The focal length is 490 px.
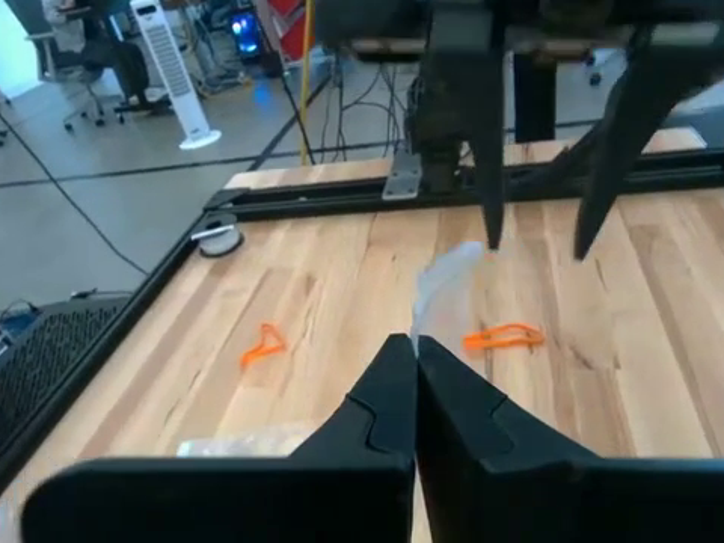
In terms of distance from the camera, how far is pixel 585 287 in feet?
1.64

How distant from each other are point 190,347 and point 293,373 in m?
0.14

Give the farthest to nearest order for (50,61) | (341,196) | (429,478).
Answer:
(50,61) → (341,196) → (429,478)

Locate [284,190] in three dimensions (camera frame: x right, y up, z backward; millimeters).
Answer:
(-126, 131, -795)

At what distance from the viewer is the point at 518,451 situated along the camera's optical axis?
58 millimetres

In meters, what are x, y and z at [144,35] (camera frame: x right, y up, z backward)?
(-1.398, 1.514, -3.139)

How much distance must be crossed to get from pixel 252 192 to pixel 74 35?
4299 millimetres

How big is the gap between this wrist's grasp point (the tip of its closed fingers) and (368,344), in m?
0.39

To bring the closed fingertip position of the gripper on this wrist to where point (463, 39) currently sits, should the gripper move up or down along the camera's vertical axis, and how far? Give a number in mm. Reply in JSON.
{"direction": "up", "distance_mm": 100}

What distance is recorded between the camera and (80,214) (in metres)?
2.99

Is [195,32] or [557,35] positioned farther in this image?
[195,32]

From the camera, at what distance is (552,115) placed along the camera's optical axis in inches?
37.82

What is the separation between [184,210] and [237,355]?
239.8 cm

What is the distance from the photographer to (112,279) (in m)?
2.29

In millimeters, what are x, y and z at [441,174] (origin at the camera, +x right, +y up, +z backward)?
(109, 134, -672)

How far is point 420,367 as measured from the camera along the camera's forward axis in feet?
0.29

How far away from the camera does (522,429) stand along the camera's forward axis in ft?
0.21

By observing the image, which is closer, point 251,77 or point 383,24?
point 383,24

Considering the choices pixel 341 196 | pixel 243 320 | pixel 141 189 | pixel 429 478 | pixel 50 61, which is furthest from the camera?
pixel 50 61

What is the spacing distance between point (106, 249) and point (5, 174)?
7.346ft

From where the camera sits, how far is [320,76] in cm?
405.0

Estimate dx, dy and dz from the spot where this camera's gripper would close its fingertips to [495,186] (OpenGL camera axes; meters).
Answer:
(0.040, 0.053, -0.079)

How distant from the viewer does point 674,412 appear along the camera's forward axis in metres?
0.37

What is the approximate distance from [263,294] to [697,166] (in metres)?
0.57

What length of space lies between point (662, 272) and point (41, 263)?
113.42 inches

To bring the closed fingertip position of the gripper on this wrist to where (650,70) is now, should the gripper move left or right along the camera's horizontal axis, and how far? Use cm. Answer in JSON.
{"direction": "right", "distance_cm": 8.2}
